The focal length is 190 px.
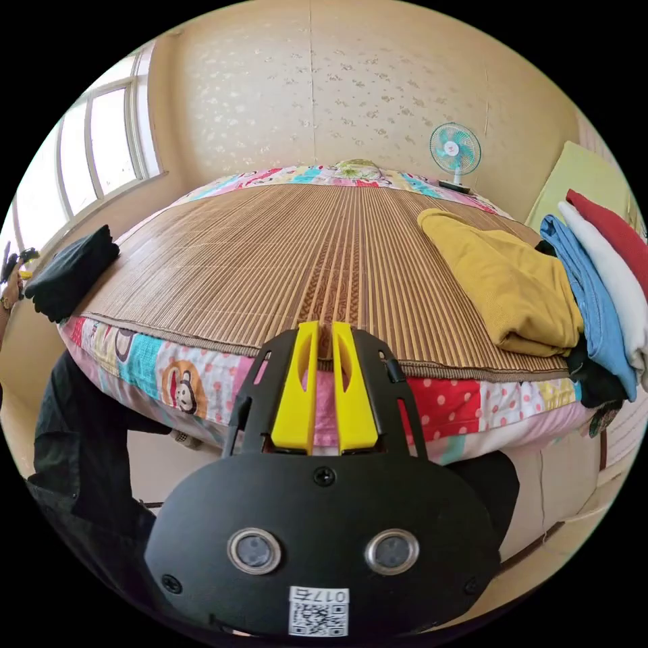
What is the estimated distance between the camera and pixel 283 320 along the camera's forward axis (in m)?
0.183

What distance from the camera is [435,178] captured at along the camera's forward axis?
0.943m

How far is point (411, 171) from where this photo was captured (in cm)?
95.1

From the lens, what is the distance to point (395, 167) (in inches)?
37.63

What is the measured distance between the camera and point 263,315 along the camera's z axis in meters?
0.187

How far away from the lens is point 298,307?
194 millimetres
